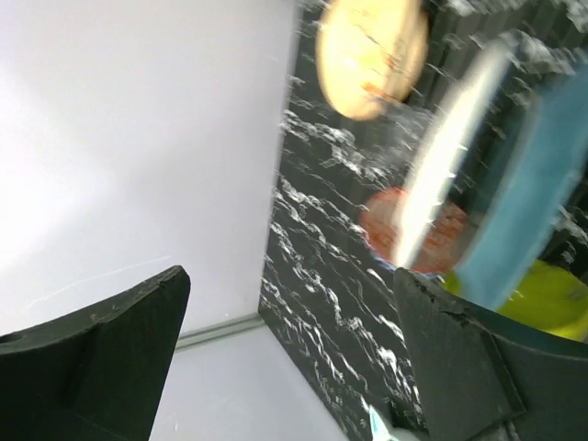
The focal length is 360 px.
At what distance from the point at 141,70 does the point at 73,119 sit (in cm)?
13.0

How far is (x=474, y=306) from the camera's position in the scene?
0.318 feet

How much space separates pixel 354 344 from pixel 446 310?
22.38 inches

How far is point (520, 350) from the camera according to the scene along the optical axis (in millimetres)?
65

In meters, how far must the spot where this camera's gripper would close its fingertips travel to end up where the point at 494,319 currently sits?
0.080

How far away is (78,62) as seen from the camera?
51.8 cm

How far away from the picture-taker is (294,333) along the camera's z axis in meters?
0.805

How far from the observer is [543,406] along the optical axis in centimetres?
6.0

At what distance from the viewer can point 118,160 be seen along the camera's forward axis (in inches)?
23.85

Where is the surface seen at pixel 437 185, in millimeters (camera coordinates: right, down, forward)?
(92, -25, 230)

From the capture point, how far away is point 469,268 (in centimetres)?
24.6

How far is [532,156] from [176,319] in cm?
20.6

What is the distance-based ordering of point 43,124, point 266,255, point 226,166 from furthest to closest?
point 266,255, point 226,166, point 43,124

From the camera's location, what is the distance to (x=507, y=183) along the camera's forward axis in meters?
0.213

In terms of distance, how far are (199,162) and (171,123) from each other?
0.091 meters

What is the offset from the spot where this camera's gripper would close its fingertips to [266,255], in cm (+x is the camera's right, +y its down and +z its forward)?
(-6.8, 5.9, 73.1)

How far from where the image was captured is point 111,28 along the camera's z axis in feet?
1.711

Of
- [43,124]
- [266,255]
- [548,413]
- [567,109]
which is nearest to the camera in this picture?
[548,413]

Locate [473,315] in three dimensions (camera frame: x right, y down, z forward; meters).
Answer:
(0.045, 0.023, 0.090)

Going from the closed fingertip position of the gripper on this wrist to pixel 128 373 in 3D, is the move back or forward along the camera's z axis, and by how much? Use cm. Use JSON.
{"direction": "back", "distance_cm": 5.3}

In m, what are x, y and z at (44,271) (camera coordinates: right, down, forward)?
(-0.439, 0.083, 0.620)

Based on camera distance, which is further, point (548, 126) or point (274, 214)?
point (274, 214)

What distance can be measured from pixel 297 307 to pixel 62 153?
20.63 inches

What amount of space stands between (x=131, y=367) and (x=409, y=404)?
0.538 metres

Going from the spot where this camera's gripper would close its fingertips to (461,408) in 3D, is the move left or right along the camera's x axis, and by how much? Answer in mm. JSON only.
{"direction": "right", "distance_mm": 43}

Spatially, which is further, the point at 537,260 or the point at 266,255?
the point at 266,255

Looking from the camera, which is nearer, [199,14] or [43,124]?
[43,124]
